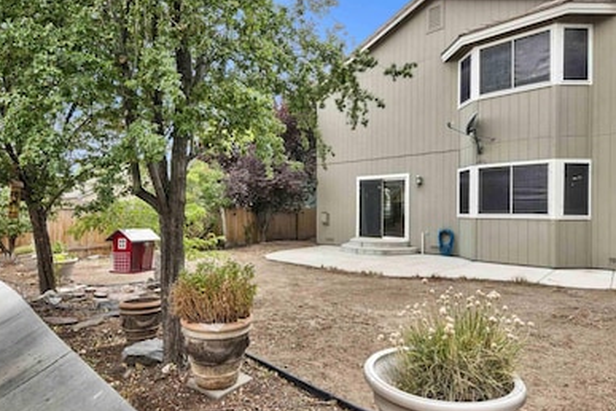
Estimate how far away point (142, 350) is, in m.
3.799
